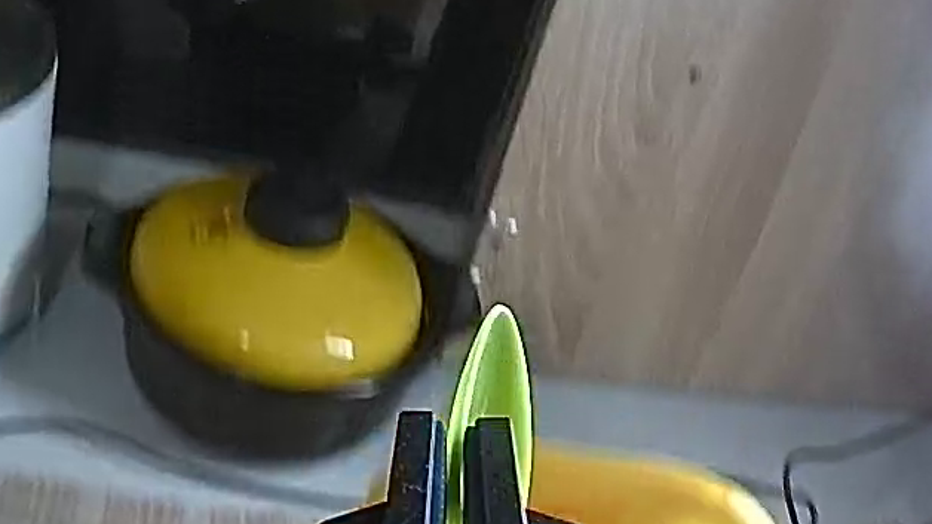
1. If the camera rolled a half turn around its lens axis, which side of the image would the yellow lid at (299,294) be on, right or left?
right
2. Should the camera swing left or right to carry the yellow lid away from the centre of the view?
right
